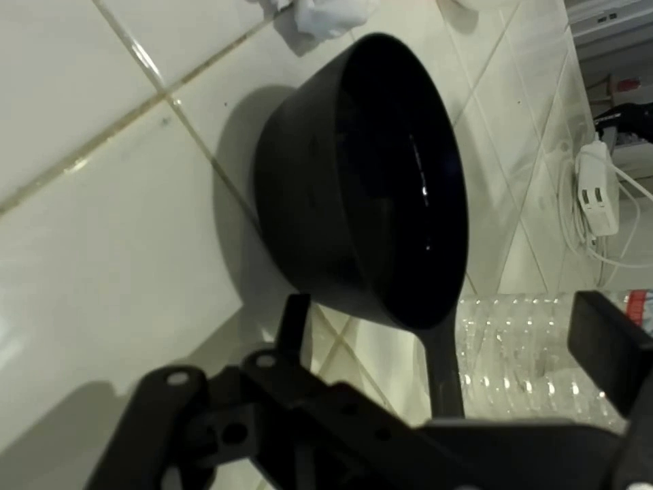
Of the white-tiled desk near <104, 258> and the surface at <400, 19>, which has the smaller depth?
Answer:
the white-tiled desk near <104, 258>
I'd like to know how much farther the surface at <501, 239> is than the surface at <522, 371> from where the camera is.
Answer:
5.5 inches
Does the surface at <508, 175> appear deeper in the image than the surface at <543, 301>? Yes or no?
Answer:
yes
Depth of the surface at <154, 356> from the viewer?
Answer:
5.7 inches
How far back from the lens is the surface at <40, 19>?
Answer:
5.1 inches
For the log: distance between the white-tiled desk near <104, 258> and the surface at <522, 371>?
Answer:
7.2 inches
